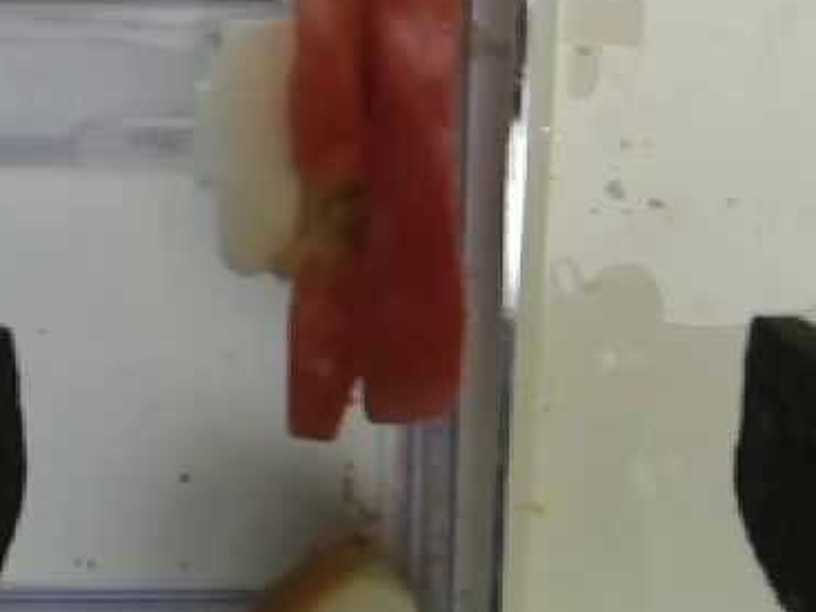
What advance is still needed to bring the fingertips level with the tomato slice near (412, 281)? I need it in centimeters. Roughly is fine. Say it as you would aloud.
Answer: Four centimetres
